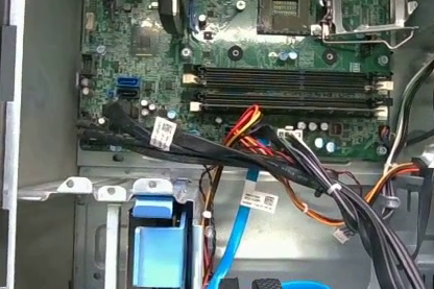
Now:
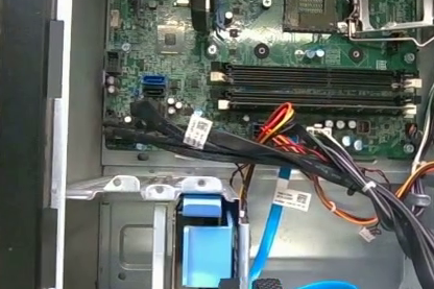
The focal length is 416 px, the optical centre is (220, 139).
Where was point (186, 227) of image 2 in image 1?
[137, 228]
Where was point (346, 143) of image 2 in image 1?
[319, 145]
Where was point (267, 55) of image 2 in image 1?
[241, 58]
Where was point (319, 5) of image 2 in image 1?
[293, 8]
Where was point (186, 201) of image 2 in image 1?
[137, 203]
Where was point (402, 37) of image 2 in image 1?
[374, 39]
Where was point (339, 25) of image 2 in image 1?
[313, 28]
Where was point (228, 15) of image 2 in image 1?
[202, 17]
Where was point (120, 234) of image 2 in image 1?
[95, 234]
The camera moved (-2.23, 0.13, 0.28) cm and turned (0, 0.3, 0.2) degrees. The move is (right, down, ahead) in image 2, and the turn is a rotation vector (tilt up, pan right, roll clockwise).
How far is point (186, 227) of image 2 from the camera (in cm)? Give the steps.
Match in image 1: (137, 228)
Lens distortion: small
With the camera's turn undone = (137, 228) rotated by (0, -0.3, -0.2) degrees = (135, 228)
Disparity in x = 135 - 186 = -51 px
Pixels from centre = 135 - 220 = -85 px
Depth = (focal length * move right - pixels from centre * move ahead) / disparity = (416 * (-2.23) - (-85) * 0.28) / (-51) = (-927.68 - (-23.8)) / (-51) = -903.88 / (-51) = 17.7 cm
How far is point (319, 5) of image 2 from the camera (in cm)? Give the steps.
Match in image 1: (293, 8)
Lens distortion: small
With the camera's turn undone = (293, 8) rotated by (0, -0.3, -0.2) degrees = (290, 8)
Disparity in x = 290 - 319 = -29 px
Pixels from centre = 290 - 220 = 70 px
Depth = (focal length * move right - pixels from centre * move ahead) / disparity = (416 * (-2.23) - 70 * 0.28) / (-29) = (-927.68 - 19.6) / (-29) = -947.28 / (-29) = 32.7 cm
